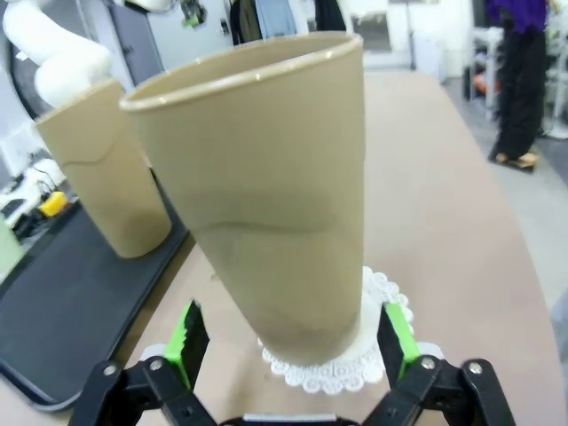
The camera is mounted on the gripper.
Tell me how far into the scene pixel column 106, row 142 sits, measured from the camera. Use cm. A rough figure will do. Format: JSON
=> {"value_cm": 22}
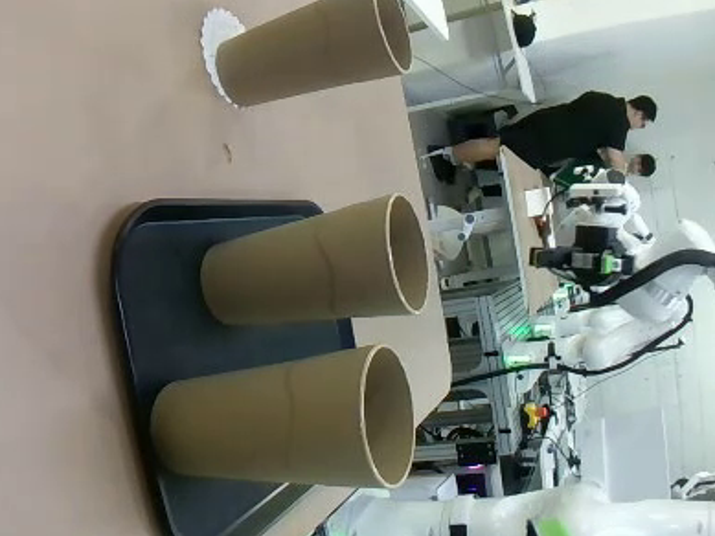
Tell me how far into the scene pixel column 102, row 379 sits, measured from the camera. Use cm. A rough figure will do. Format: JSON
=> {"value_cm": 39}
